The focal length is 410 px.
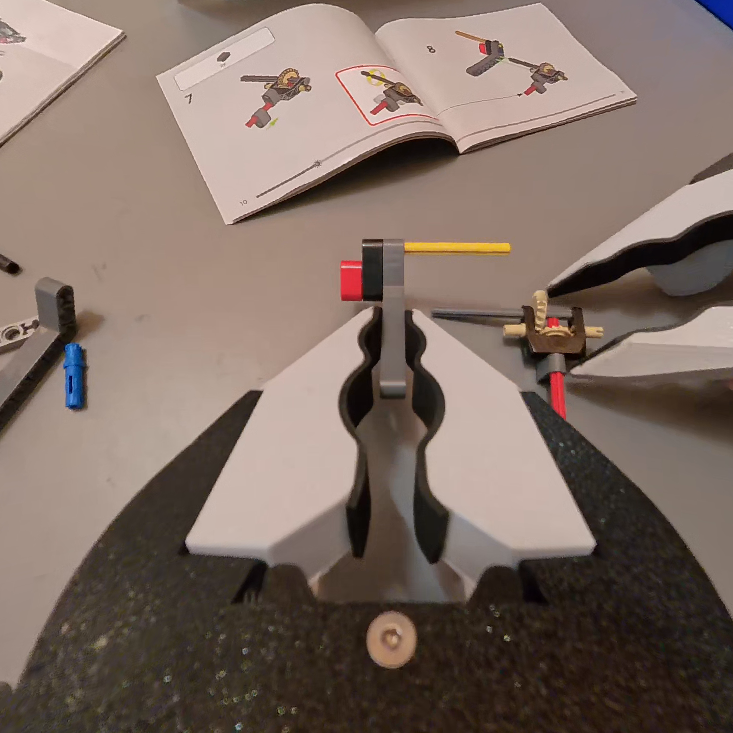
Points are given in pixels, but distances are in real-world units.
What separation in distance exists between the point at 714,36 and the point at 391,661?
0.448 meters

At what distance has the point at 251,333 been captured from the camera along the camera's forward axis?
0.560 ft

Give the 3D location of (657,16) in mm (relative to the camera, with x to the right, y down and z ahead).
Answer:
(219, -264, 286)

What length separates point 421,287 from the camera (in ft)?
0.608

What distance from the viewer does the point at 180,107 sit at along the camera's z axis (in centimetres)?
21.0

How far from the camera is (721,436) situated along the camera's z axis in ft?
0.553

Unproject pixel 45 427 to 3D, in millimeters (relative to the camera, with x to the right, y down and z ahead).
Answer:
(-111, 21, 152)

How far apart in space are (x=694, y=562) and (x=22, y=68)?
1.037 feet

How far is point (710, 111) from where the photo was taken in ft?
0.820

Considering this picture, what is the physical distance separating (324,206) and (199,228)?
0.057 metres

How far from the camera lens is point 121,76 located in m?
0.216

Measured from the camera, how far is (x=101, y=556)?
6.6 centimetres

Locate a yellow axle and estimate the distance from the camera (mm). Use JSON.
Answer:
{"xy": [457, 248], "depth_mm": 151}

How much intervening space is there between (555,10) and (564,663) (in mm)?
384

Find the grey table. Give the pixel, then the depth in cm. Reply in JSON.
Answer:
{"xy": [223, 282], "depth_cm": 17.9}

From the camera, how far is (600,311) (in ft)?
0.616
